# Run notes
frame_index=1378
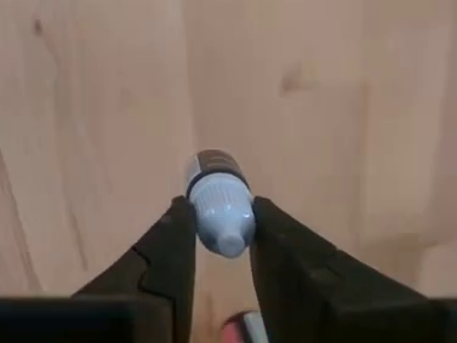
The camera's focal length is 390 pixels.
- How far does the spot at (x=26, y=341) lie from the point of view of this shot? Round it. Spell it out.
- Three centimetres
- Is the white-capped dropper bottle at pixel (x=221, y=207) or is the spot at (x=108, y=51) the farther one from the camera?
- The spot at (x=108, y=51)
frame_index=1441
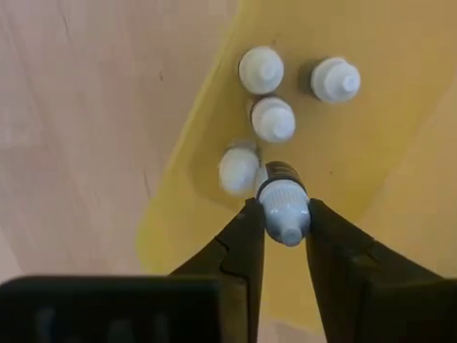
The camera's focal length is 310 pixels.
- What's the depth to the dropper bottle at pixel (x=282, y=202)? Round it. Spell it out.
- Ten centimetres
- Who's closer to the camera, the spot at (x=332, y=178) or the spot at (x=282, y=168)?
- The spot at (x=282, y=168)
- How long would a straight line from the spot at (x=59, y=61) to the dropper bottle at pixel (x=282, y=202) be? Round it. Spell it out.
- Twelve centimetres
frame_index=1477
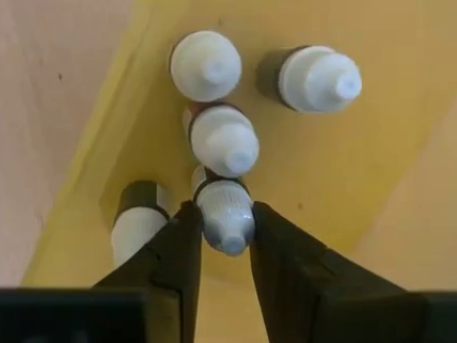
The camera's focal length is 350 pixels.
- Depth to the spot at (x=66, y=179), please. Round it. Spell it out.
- Twelve centimetres
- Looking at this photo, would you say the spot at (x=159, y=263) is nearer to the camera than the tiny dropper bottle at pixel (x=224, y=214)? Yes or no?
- Yes
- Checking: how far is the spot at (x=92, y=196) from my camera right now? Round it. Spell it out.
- Twelve centimetres
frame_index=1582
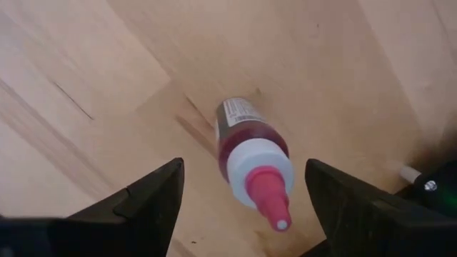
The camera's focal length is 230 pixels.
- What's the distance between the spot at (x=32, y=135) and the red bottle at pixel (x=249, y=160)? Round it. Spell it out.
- Seventeen centimetres
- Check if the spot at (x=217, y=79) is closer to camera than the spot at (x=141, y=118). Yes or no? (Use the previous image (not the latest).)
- Yes
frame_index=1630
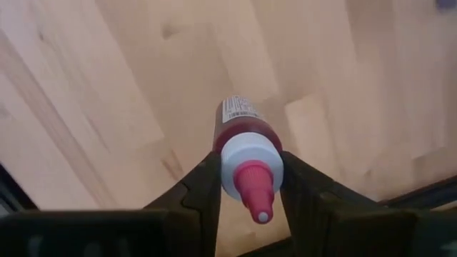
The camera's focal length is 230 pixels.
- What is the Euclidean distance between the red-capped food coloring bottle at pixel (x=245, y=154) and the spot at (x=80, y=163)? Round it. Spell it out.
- Twenty-five centimetres
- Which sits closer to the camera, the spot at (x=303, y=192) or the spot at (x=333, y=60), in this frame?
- The spot at (x=303, y=192)
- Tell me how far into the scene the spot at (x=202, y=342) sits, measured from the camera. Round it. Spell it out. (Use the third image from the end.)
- Fifteen centimetres
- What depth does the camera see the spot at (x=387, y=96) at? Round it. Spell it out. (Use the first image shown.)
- Twenty-one centimetres
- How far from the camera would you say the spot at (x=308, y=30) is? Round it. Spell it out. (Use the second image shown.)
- Fourteen centimetres
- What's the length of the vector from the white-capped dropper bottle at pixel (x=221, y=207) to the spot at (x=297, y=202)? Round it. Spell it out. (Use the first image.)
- Thirteen centimetres
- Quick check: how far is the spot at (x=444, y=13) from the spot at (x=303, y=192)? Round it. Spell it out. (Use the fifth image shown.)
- Thirty centimetres
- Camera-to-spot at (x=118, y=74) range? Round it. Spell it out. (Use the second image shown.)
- Fifteen centimetres
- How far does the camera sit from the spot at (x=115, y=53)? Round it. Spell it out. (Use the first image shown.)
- Seventeen centimetres
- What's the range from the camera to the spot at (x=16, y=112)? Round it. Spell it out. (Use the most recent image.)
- Twenty-four centimetres
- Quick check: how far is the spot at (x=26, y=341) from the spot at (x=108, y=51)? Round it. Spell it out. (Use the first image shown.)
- Fifteen centimetres
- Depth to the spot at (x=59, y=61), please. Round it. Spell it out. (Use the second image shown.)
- Fifteen centimetres
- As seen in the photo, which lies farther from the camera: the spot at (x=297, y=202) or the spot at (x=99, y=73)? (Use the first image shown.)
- The spot at (x=297, y=202)
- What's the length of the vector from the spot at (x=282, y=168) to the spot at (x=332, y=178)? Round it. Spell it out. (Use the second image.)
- Seven centimetres
